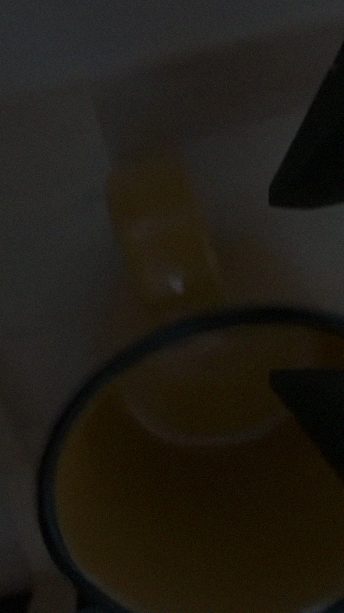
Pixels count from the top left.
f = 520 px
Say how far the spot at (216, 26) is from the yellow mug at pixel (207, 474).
16.9 cm
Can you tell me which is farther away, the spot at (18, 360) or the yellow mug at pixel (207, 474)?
the spot at (18, 360)
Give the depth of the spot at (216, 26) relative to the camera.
19.0 cm
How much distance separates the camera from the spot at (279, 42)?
19.1 cm
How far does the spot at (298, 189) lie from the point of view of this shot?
9.3 cm
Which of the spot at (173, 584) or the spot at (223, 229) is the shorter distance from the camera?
the spot at (173, 584)
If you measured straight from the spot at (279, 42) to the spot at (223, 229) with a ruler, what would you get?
7.2 cm
